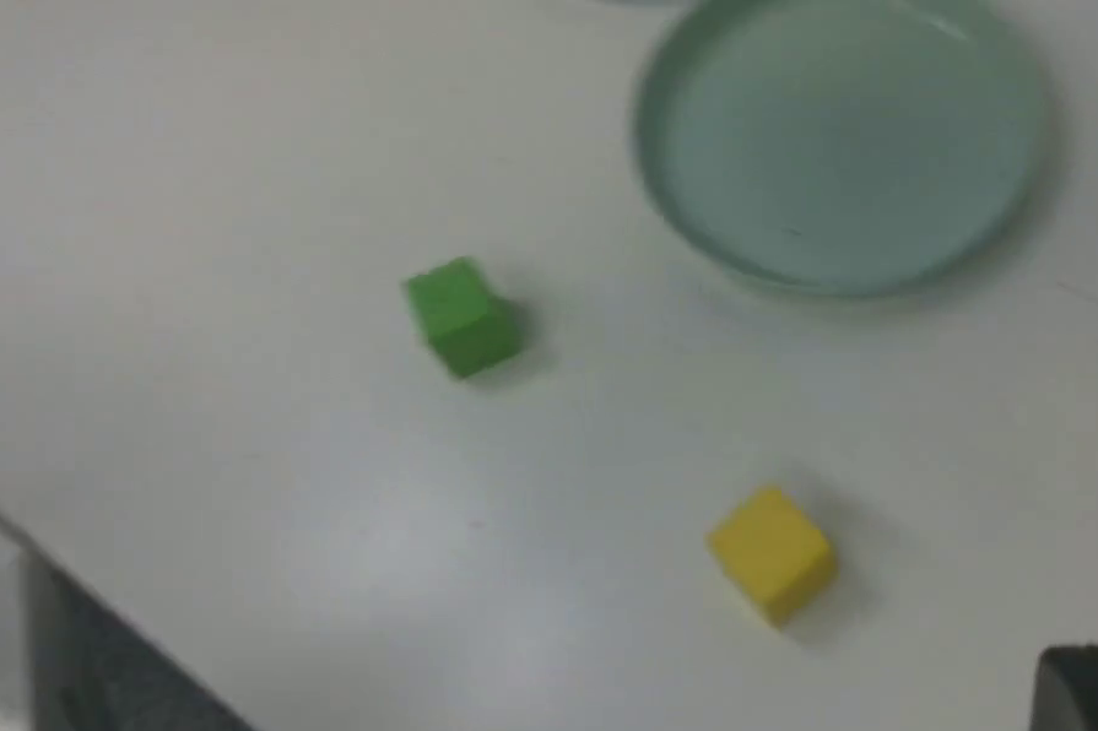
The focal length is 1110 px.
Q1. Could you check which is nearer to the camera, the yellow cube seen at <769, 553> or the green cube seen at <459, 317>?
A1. the yellow cube

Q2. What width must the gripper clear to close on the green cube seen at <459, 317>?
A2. 3.9 centimeters

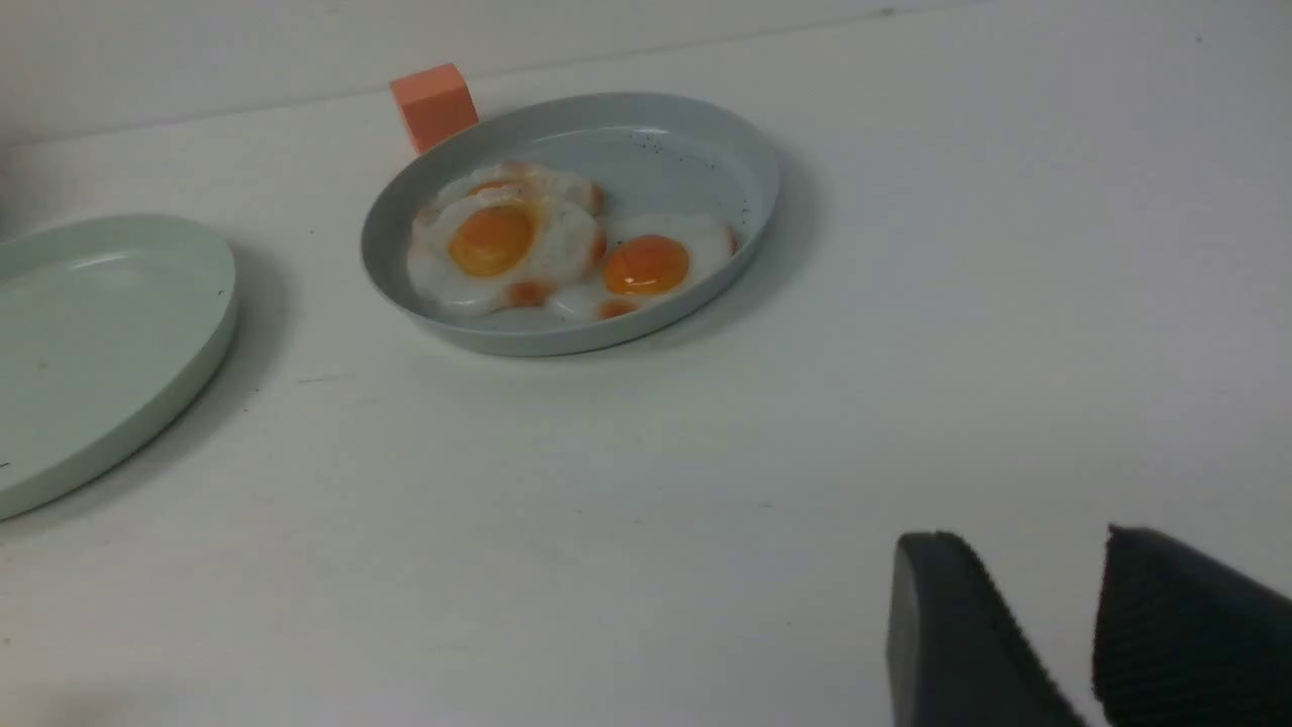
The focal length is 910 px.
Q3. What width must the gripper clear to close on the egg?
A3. 9.2 centimeters

